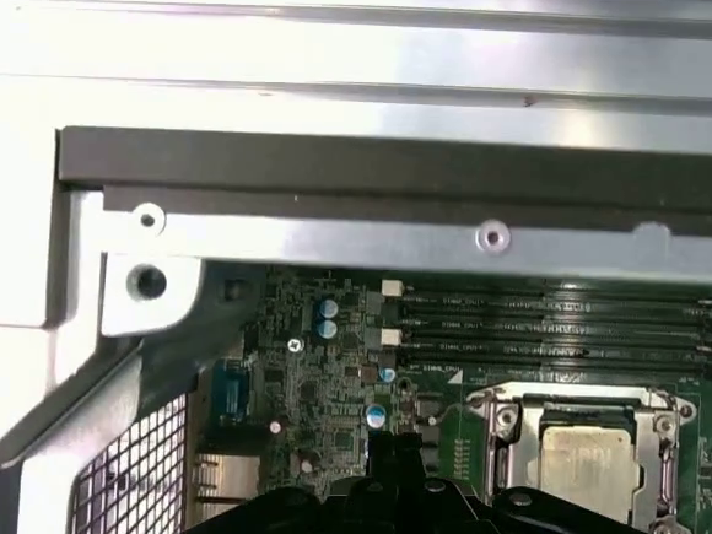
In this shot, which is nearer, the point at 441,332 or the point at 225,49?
the point at 441,332

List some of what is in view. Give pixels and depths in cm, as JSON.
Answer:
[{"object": "cpu cover", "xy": [578, 403], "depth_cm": 21.4}]

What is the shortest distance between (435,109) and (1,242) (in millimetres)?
209

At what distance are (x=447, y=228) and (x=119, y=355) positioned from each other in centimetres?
5.9

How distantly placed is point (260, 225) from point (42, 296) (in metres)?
0.034

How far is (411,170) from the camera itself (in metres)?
0.069

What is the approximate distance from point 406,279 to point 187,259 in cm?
14.8

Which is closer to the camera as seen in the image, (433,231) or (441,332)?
(433,231)

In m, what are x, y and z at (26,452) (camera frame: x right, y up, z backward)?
(-0.058, -0.033, -0.086)

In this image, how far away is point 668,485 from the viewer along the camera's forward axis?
0.208m

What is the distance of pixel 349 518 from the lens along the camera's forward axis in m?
0.098

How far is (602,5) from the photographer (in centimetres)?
24.2

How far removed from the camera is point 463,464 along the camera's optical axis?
0.216m

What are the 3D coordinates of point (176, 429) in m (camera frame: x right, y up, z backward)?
(-0.064, -0.058, -0.174)

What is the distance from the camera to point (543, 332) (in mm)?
215

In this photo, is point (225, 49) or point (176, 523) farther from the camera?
point (225, 49)

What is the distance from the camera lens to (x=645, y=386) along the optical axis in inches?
8.42

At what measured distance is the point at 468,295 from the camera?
8.51 inches
